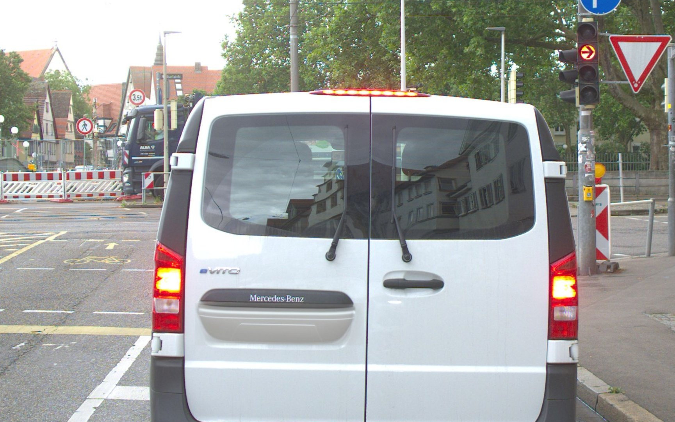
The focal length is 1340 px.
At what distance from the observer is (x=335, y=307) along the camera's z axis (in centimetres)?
543

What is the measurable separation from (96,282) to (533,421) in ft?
38.5

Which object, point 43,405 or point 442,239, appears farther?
point 43,405

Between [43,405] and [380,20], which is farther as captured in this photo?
[380,20]

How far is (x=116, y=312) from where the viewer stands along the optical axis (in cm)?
1348

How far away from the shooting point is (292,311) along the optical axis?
17.8 feet

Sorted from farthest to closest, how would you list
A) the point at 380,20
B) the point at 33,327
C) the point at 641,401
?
1. the point at 380,20
2. the point at 33,327
3. the point at 641,401

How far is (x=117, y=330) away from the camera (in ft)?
40.0

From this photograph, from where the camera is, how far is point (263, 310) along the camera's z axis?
17.8 feet

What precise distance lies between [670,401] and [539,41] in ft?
137

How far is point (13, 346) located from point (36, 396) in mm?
2351

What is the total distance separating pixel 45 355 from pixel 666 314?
6.22 metres

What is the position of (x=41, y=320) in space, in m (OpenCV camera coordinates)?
(-2.84, 1.05, 12.86)

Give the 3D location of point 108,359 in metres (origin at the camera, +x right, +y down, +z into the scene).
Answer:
(-1.81, 1.17, 10.62)

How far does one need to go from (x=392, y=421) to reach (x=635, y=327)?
24.4ft

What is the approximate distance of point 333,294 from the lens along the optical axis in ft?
17.9

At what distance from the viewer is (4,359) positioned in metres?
10.5

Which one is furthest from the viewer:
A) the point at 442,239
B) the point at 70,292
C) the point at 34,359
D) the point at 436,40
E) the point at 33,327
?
the point at 436,40

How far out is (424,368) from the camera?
545cm

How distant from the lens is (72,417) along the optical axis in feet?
27.1

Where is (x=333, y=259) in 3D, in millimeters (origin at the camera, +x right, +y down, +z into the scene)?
(-15, 197, 5426)

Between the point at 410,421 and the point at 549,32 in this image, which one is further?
the point at 549,32

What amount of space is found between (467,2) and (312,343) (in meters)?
37.0
